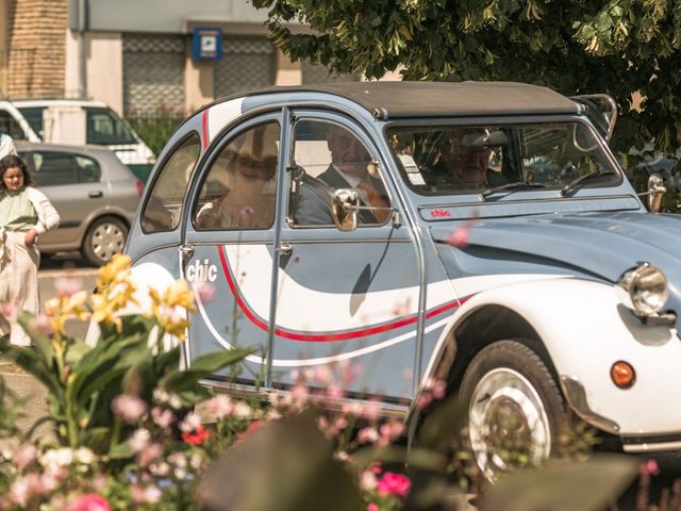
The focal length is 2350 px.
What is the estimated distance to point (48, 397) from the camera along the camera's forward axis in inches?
276

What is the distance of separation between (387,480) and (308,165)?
5.11m

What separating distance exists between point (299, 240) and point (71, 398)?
4130 millimetres

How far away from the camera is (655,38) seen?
1469 centimetres

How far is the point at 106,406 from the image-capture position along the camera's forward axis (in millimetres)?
6936

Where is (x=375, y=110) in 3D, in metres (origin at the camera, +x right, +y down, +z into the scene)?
(0.16, -0.66, 10.66)

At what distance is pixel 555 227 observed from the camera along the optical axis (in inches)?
385

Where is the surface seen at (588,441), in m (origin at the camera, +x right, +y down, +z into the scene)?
(0.80, 0.59, 7.52)

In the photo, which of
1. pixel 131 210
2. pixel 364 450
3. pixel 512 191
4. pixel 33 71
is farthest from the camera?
pixel 33 71

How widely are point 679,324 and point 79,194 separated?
20545 mm

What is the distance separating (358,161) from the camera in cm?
1086

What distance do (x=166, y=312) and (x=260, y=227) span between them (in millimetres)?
4213

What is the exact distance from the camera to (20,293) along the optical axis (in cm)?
1905

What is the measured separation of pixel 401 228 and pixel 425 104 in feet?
3.25

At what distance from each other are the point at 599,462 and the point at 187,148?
25.6 feet

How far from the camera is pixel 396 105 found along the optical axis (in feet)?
35.4

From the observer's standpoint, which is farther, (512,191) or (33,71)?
(33,71)

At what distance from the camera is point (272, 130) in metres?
11.6

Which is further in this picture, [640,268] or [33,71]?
[33,71]

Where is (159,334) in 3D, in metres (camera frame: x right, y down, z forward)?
(-0.55, 0.24, 7.16)

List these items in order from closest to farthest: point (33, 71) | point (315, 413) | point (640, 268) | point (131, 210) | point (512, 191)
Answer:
point (315, 413) < point (640, 268) < point (512, 191) < point (131, 210) < point (33, 71)

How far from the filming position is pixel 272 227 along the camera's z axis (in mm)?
11248

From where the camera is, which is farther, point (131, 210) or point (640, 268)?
point (131, 210)
